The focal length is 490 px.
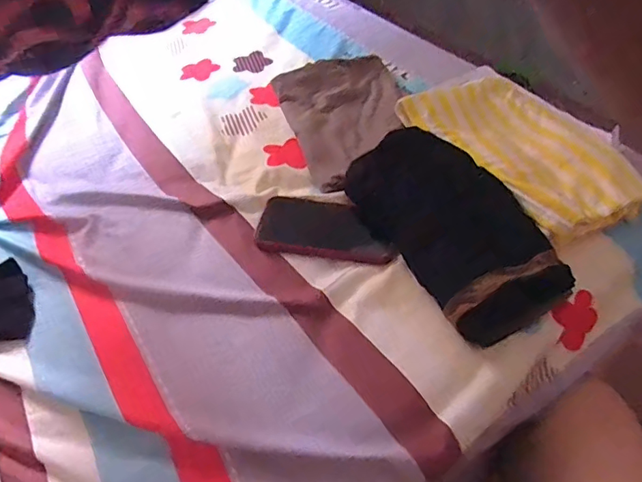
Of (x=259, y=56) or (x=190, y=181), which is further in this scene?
(x=259, y=56)

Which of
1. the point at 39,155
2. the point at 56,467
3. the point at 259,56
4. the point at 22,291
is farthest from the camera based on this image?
the point at 259,56

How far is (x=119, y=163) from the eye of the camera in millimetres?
682

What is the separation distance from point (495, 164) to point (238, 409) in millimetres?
376

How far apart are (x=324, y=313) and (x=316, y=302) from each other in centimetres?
1.5

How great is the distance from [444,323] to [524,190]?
16.9 centimetres

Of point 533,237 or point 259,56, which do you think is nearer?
point 533,237

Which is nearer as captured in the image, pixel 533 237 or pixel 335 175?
pixel 533 237

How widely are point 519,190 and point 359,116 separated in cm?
24.5

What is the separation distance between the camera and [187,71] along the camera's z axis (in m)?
0.798

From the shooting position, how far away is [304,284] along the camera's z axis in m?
0.542

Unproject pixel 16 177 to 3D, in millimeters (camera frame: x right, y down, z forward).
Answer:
(-407, -84, 664)

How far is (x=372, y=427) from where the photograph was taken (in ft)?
1.464

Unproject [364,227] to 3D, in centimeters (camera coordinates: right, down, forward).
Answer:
(5.1, -1.6, 57.8)

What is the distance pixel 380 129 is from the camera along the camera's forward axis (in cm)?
64.1

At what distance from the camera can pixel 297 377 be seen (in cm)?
48.0

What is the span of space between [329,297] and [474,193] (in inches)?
7.73

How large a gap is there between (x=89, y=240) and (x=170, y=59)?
0.384 meters

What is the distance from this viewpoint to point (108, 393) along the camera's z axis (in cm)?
47.6

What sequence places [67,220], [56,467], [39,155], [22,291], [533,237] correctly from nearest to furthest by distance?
[56,467] → [533,237] → [22,291] → [67,220] → [39,155]

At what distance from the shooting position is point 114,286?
0.554 m

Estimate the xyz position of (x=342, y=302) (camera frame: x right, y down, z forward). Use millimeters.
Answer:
(23, 65, 524)

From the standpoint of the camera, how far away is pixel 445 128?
61.0 cm
